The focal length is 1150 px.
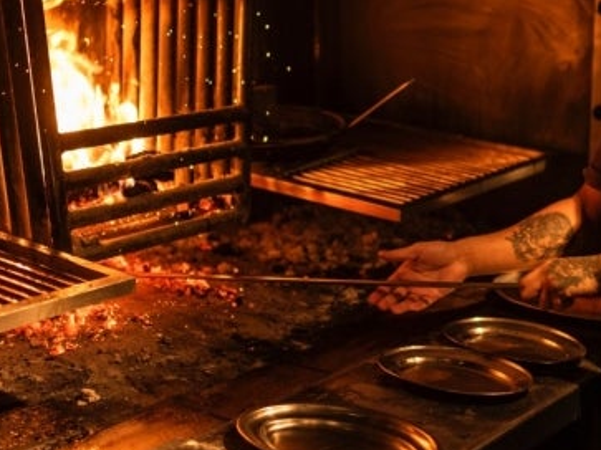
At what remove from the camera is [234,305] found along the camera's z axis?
394cm

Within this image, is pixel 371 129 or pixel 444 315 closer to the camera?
pixel 444 315

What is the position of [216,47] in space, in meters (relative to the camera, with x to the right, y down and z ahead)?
(-0.29, -0.60, 3.89)

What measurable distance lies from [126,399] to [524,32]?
241 centimetres

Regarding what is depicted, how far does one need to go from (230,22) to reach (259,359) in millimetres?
1172

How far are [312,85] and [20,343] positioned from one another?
226 cm

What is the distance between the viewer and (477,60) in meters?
4.91

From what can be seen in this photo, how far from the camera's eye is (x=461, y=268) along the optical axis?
384 cm

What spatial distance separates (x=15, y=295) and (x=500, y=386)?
1483 mm

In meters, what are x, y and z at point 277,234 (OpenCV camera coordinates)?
(-0.09, 0.04, 4.51)

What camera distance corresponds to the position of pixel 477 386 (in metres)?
3.41

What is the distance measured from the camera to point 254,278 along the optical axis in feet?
10.9

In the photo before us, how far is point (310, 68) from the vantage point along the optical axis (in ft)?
17.5

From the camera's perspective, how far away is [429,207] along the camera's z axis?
3.94 meters

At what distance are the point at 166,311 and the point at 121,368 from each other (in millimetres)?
452

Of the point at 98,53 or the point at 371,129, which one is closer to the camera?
the point at 98,53

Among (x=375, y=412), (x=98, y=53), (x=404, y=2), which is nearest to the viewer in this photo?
(x=375, y=412)

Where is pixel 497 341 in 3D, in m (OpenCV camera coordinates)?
(0.65, 0.39, 3.79)

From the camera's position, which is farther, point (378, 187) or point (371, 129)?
point (371, 129)

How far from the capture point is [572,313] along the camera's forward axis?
4032 millimetres

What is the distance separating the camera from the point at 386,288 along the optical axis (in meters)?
4.03

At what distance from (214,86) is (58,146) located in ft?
2.39

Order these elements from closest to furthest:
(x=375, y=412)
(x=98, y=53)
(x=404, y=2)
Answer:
1. (x=375, y=412)
2. (x=98, y=53)
3. (x=404, y=2)
